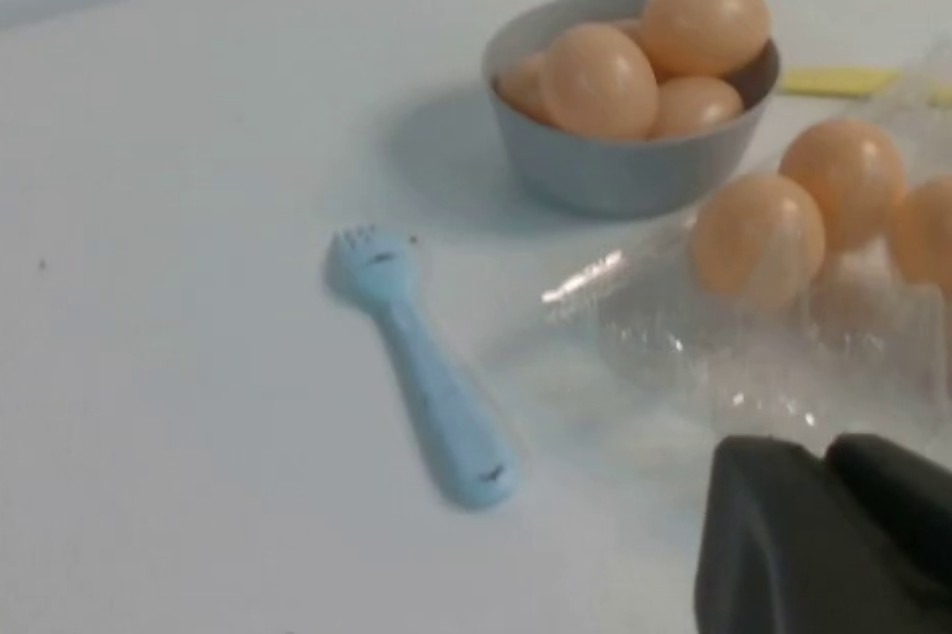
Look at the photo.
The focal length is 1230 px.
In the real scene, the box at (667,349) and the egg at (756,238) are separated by 5.5 centimetres, point to point.
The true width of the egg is 4.2 centimetres.
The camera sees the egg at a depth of 40.9 centimetres.
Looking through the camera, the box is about 44.2 centimetres away.
